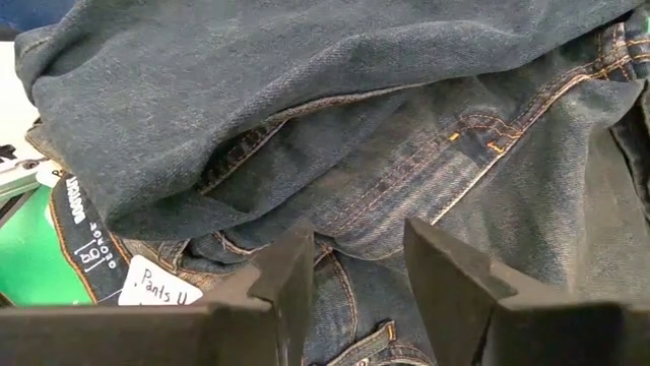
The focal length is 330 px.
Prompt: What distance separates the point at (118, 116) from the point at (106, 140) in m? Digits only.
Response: 0.017

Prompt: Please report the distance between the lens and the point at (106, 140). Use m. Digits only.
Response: 0.139

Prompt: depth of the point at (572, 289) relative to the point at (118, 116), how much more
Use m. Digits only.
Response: 0.026

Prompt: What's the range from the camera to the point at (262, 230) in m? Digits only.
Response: 0.159

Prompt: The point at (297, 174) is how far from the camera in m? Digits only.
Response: 0.164

